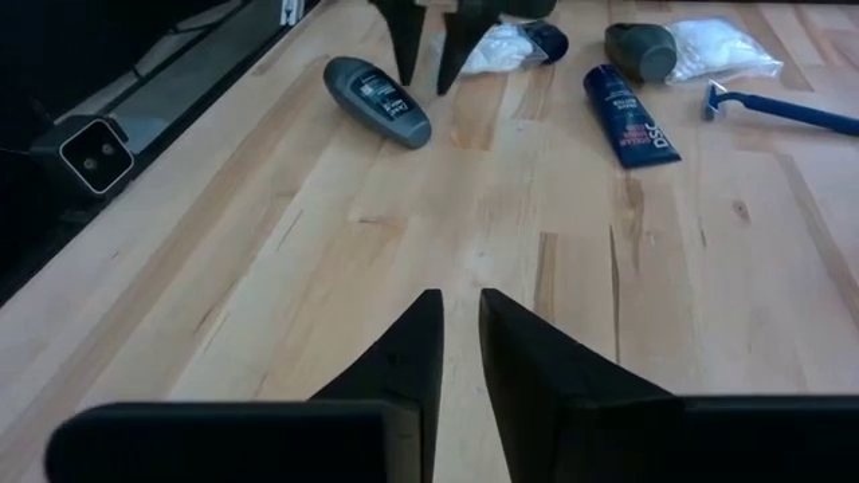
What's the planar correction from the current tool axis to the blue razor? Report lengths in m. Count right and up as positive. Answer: [0.302, 0.022]
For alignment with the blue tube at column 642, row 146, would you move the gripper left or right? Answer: right
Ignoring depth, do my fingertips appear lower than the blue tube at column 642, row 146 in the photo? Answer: yes
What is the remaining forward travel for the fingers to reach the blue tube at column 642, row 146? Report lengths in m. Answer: 0.232
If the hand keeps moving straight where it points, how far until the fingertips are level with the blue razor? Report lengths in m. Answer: 0.243
